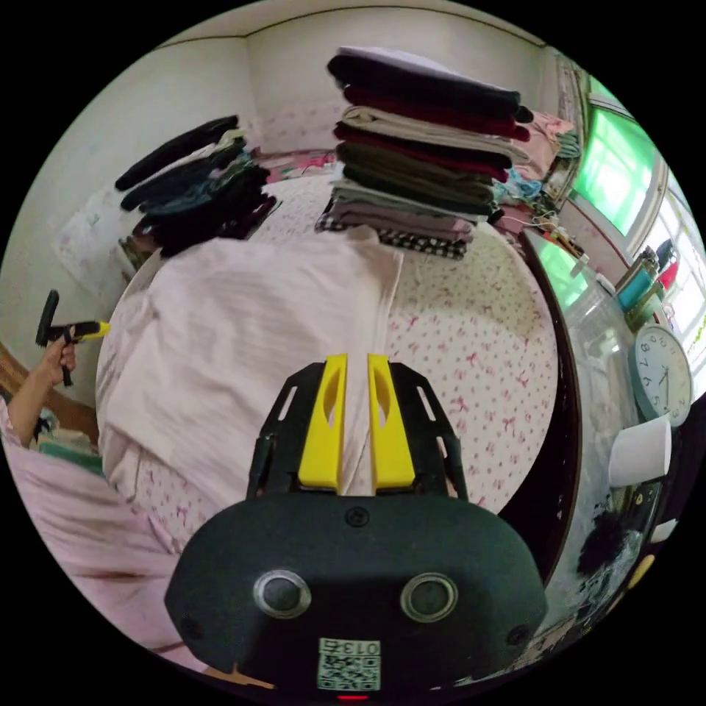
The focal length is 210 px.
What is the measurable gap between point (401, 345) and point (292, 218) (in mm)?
519

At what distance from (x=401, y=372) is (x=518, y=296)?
1.555 ft

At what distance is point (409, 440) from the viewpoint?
7.0 cm

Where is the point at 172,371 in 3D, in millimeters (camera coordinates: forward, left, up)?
(288, 329, -25)

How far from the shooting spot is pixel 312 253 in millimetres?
418

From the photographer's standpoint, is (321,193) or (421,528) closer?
(421,528)

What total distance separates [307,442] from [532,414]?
1.212 ft

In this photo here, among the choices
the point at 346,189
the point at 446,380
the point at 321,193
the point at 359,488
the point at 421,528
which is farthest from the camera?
the point at 321,193

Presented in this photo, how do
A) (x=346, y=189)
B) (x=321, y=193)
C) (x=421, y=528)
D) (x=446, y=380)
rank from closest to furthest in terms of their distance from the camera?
(x=421, y=528), (x=446, y=380), (x=346, y=189), (x=321, y=193)

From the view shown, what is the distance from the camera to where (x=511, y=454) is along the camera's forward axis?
0.231 metres

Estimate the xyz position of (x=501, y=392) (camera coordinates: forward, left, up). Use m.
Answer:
(0.275, -0.236, -0.054)

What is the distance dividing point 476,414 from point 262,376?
319 millimetres

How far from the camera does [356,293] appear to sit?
362 mm

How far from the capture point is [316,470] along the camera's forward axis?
0.201 feet

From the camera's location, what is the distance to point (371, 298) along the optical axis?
0.356 m

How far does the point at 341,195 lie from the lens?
0.363 metres

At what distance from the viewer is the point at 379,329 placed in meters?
0.325

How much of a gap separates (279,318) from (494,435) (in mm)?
389

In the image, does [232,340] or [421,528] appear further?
[232,340]

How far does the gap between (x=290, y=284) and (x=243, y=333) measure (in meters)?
0.130

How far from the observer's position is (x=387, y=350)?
0.313 m

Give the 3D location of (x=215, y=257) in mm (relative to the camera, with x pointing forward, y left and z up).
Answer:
(410, 341, 249)

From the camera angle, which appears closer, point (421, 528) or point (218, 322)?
point (421, 528)
